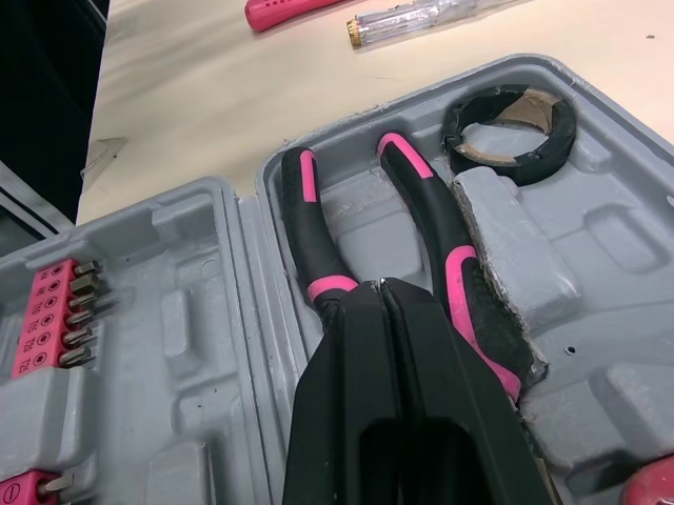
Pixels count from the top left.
I need to know if the black tape roll at (562, 123) is closer than 8.7 cm to the camera. Return JSON.
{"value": false}
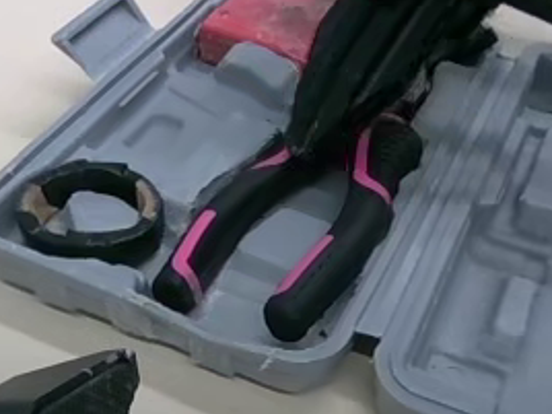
I need to know if the surface at (293, 250) is closer than 10 cm to the camera. Return JSON.
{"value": false}
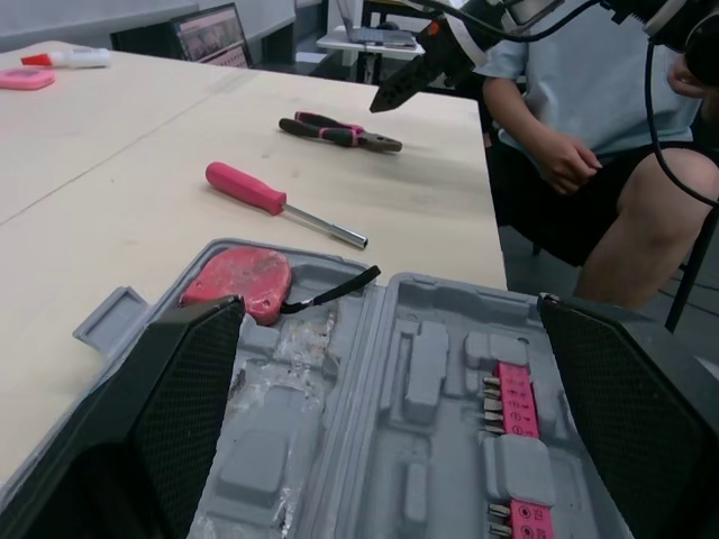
I need to know if the seated person at (573, 112) is closer than 200 cm to the camera. Return JSON.
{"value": true}
